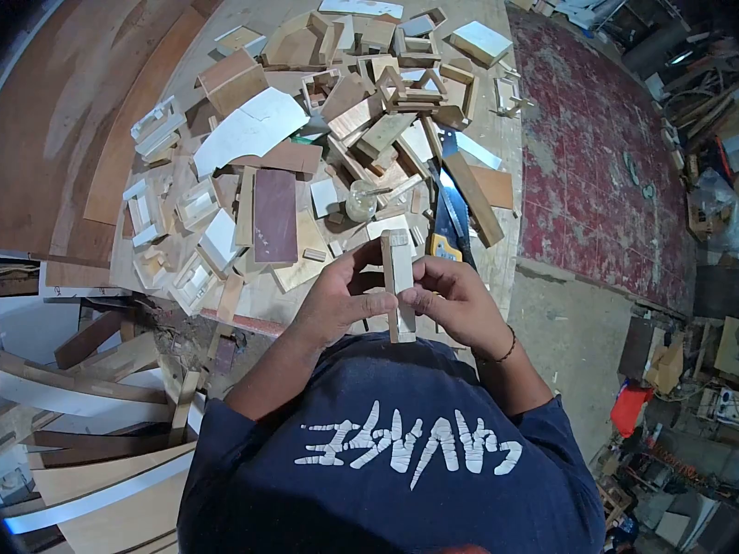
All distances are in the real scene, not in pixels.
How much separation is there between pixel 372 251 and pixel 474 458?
0.781ft

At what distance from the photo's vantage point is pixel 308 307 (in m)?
0.292

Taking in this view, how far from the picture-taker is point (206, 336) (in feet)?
4.319

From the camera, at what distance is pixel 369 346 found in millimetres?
405

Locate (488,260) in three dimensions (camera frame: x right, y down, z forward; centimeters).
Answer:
(29.8, -4.2, 67.2)

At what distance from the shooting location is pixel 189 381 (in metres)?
1.270

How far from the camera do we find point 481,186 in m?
0.643

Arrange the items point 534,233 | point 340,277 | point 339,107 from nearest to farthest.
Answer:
point 340,277 < point 339,107 < point 534,233

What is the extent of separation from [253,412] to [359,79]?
75.1 cm

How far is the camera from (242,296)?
2.024 feet

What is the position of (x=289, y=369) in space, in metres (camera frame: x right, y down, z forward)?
(-0.094, 0.107, 0.309)

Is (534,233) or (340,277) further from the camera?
(534,233)

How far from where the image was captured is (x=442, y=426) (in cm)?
23.6

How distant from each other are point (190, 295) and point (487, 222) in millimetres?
740

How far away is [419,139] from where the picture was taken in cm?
63.5

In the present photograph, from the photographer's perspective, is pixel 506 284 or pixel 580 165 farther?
pixel 580 165

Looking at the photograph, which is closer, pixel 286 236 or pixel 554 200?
pixel 286 236

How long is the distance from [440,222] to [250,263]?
44.0 centimetres

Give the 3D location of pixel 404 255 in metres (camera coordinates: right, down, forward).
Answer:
(0.034, -0.021, 0.275)

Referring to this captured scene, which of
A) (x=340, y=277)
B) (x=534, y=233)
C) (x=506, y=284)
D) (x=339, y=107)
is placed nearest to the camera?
(x=340, y=277)

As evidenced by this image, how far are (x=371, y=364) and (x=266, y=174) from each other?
0.473 metres

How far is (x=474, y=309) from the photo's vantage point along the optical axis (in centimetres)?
25.7

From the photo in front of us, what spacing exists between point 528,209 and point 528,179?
0.576 ft
